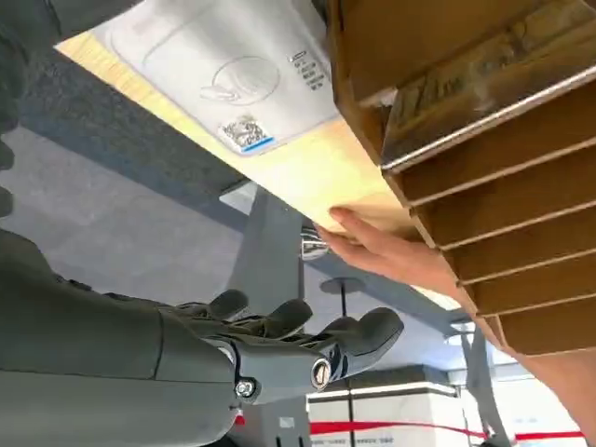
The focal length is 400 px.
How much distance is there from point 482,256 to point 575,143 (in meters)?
0.071

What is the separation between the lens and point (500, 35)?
12.7cm

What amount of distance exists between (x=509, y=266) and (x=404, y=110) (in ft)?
0.356

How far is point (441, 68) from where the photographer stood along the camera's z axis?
0.137 meters

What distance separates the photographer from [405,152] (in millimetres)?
103

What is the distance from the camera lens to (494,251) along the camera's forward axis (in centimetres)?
19.9

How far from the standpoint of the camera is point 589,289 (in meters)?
0.189

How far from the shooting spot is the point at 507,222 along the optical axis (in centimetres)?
17.6

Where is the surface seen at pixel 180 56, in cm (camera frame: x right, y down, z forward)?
(-5.3, -7.5, 17.7)

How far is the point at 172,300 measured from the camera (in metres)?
2.704

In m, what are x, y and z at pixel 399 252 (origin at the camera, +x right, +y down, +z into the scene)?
(0.089, 0.026, 0.362)

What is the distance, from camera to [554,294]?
0.197 m

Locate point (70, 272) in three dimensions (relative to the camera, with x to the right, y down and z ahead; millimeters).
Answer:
(-1332, 286, 2287)

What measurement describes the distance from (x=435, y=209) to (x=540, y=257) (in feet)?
0.163

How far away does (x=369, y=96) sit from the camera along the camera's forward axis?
0.154 meters

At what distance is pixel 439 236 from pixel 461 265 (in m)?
0.025

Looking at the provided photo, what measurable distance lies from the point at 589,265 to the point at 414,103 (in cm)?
13.4
